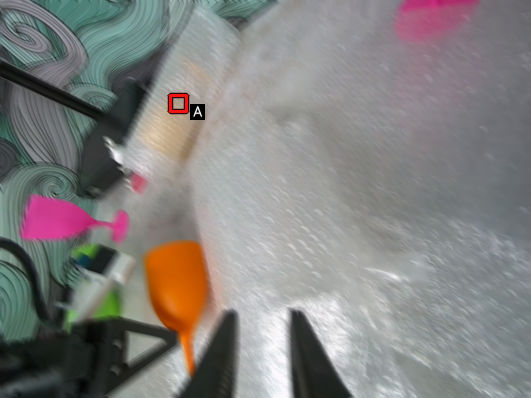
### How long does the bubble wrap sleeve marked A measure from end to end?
roughly 30.3 centimeters

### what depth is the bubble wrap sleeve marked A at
roughly 42.4 centimeters

